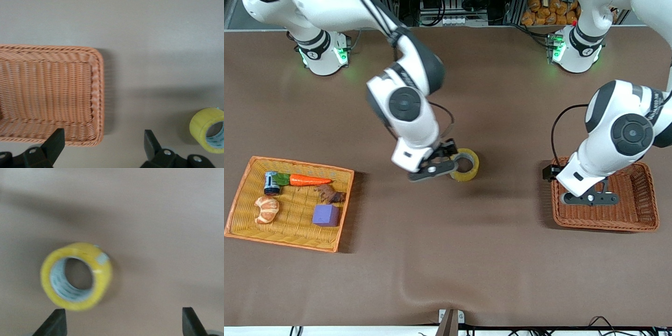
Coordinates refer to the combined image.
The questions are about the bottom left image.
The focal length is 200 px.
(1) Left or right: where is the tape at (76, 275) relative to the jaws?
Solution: Left
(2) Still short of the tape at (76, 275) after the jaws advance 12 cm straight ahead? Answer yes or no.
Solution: Yes
